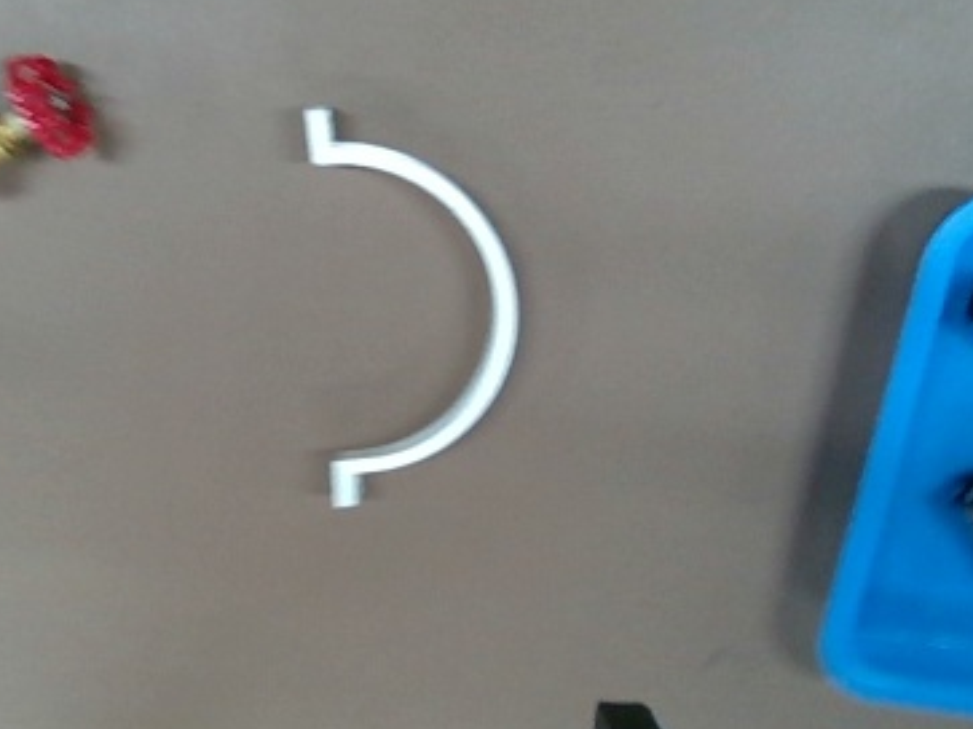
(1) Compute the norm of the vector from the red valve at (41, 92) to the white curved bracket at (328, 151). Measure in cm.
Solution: My estimate is 13.2 centimetres.
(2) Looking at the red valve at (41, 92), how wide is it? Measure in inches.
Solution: 1.9 inches, roughly.
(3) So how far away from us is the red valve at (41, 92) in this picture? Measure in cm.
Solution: Roughly 46.6 centimetres.
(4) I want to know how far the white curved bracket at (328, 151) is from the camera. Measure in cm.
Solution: About 48.4 centimetres from the camera.
